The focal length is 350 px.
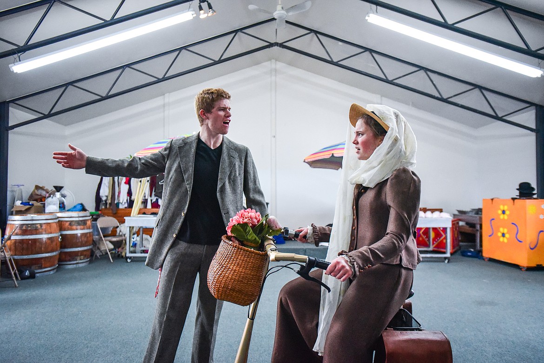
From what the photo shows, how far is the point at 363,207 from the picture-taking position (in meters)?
1.69

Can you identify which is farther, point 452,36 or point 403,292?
point 452,36

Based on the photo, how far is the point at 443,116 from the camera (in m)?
8.47

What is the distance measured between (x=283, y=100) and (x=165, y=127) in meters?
3.04

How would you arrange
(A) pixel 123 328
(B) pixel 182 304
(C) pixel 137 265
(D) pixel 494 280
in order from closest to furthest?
(B) pixel 182 304
(A) pixel 123 328
(D) pixel 494 280
(C) pixel 137 265

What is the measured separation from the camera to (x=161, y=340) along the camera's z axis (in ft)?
5.93

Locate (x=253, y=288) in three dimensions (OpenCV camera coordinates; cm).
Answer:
(-7, 40, 130)

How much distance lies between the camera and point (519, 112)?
7.37 meters

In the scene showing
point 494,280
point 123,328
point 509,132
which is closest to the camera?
point 123,328

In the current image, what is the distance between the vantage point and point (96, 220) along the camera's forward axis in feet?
23.1

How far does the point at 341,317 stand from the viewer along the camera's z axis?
4.83 feet

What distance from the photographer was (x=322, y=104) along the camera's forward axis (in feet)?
29.3

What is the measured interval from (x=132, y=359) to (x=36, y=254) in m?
3.38

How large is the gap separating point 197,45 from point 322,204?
4.64 m

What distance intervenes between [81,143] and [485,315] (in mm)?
8599

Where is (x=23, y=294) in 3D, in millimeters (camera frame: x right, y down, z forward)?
(-2873, 1301, 4059)

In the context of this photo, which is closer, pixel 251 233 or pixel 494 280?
pixel 251 233

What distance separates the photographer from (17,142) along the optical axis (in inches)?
271

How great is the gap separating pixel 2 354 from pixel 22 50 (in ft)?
13.5

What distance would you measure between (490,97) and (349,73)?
298 centimetres

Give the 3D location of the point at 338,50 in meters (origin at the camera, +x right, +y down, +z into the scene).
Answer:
(1.43, -2.81, 7.58)

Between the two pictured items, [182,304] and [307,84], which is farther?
[307,84]

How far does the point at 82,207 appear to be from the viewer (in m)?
6.47
